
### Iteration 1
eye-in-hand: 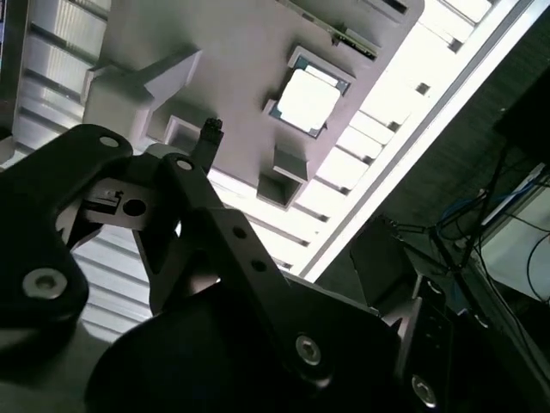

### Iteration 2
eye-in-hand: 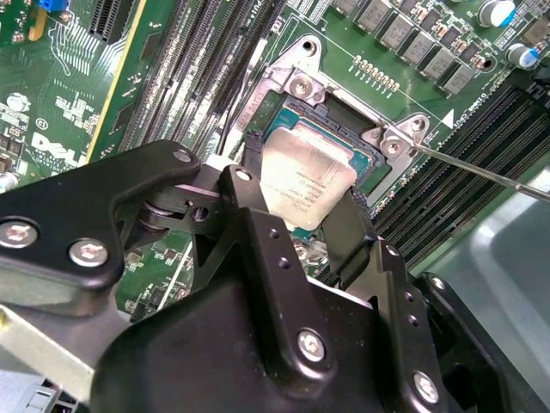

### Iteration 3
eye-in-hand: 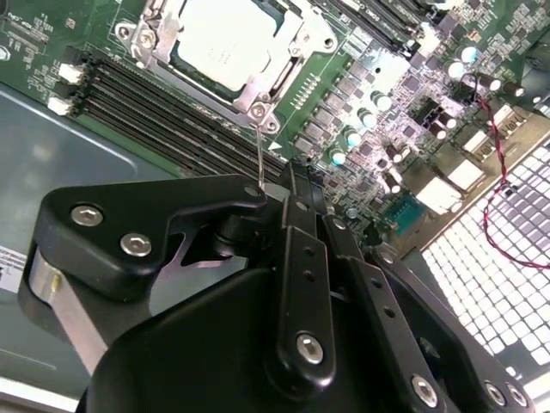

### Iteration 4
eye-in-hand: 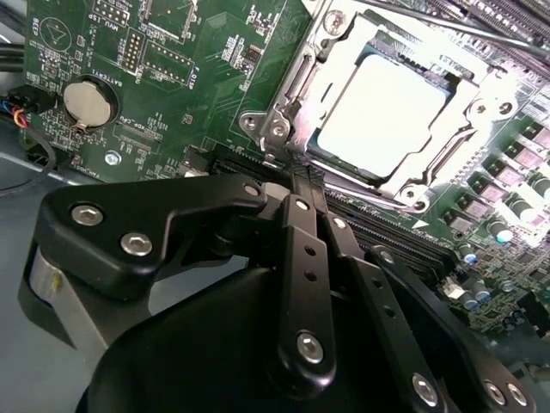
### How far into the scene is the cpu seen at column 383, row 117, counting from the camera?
14.0cm

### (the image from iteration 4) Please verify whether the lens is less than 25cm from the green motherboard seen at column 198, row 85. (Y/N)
Y

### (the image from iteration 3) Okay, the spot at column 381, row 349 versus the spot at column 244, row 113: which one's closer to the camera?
The spot at column 381, row 349

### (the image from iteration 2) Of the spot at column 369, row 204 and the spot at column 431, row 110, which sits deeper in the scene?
The spot at column 369, row 204

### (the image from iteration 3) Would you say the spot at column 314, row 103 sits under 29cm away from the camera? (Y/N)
Y

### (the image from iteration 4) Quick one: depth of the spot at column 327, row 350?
6.4cm

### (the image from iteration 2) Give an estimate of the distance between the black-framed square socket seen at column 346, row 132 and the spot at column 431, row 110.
3.6cm

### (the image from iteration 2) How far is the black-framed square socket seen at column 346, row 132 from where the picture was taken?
14.3cm

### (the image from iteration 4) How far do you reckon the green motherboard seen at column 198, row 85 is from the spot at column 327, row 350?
11.9cm

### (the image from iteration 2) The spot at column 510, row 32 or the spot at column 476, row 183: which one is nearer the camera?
The spot at column 510, row 32

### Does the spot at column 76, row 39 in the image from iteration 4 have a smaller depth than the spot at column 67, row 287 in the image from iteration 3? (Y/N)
N

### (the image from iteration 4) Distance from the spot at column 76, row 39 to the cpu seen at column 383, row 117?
12.9cm

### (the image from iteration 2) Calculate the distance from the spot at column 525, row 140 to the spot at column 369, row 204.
7.0cm

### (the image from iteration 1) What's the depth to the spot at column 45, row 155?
8.2cm

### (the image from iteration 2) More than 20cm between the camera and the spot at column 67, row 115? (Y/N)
N

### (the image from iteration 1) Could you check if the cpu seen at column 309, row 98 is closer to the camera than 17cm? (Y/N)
N

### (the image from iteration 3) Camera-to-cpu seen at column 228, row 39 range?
17.5cm

